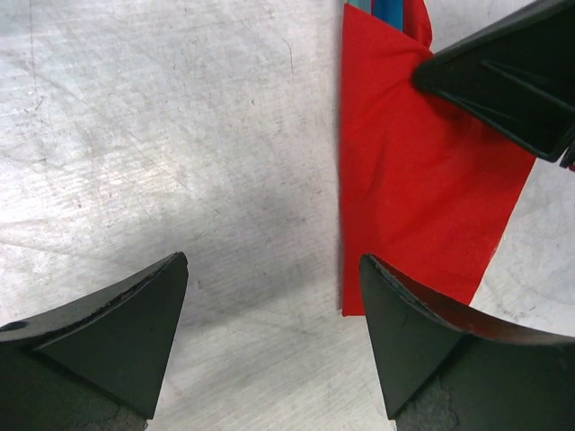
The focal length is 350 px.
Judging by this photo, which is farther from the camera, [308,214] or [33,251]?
[308,214]

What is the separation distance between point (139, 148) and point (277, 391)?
0.521 feet

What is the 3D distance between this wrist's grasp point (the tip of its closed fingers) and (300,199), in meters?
0.07

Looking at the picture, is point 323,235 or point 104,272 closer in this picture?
point 104,272

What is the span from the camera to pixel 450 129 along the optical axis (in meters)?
0.21

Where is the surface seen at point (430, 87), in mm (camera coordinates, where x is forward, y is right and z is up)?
(187, 77, 70)

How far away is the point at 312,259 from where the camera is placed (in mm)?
217

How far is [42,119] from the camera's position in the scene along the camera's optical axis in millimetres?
166

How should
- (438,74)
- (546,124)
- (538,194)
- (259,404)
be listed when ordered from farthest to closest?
(538,194) → (259,404) → (438,74) → (546,124)

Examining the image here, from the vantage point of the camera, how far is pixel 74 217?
0.17m

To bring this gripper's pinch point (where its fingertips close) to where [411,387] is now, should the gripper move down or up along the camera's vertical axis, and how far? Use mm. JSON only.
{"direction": "down", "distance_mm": 26}

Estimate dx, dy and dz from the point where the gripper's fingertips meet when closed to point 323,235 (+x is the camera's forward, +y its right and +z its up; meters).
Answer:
(0.070, 0.029, 0.007)

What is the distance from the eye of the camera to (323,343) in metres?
0.22

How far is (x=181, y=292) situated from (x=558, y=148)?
6.78 inches

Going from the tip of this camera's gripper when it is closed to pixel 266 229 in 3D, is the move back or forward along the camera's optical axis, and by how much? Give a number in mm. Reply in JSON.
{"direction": "forward", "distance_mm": 57}

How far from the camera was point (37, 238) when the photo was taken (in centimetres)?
16.7

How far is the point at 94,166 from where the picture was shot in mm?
175

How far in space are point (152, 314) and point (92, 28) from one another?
0.15m

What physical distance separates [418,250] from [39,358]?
0.694ft

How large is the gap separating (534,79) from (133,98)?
189 millimetres

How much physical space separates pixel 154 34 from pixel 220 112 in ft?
0.17

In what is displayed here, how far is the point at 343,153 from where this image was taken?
21.8cm

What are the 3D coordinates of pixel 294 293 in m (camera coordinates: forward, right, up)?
(0.213, 0.005, -0.044)

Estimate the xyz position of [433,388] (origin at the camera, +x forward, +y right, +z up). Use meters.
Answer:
(0.076, 0.032, -0.037)

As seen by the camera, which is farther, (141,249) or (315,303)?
(315,303)

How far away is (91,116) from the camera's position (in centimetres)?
17.4

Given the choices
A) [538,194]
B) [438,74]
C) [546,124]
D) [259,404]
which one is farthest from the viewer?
[538,194]
